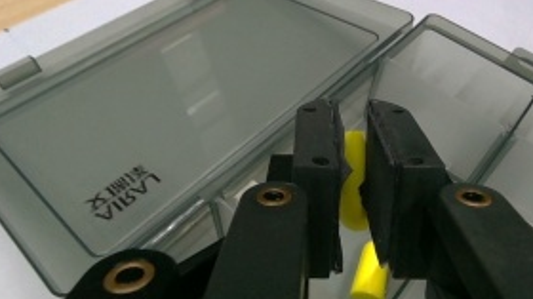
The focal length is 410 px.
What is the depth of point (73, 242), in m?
0.161
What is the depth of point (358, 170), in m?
0.100
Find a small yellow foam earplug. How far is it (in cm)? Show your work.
Pixel: (368, 292)
Edge pixels: (358, 270), (387, 279)
Size in the image = sqrt((387 - 358)**2 + (279 - 270)**2) = 30 px
True size ~ 1.1 cm
Distance from the camera = focal length * true size / size in the image = 410 * 1.1 / 30 = 15.0 cm
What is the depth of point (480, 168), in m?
0.174
